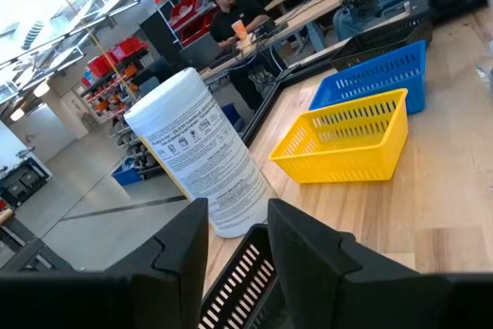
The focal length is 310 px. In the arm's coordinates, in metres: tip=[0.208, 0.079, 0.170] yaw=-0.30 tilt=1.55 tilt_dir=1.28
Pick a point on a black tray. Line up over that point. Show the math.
Black tray: pixel (239, 306)
Spot straight below the gripper: below the picture
Offset right in the picture ≈ -0.077 m
Offset up in the picture ≈ 0.128 m
Picture right, in the arm's axes = (cos(yaw), sin(yaw)) = (cos(-0.30), sin(-0.30)) = (0.955, -0.296)
Picture up, in the arm's axes = (-sin(yaw), cos(yaw)) = (0.296, 0.955)
Move = offset right × picture right + offset up × picture up = -0.077 × (0.955, -0.296) + 0.128 × (0.296, 0.955) = (-0.036, 0.145) m
Goal = tip + move = (0.208, 0.079) + (-0.036, 0.145) = (0.172, 0.224) m
Distance to move = √((-0.036)² + 0.145²) = 0.149 m
Lined up to begin with (within 0.02 m)? 0.149 ≥ 0.02, so no
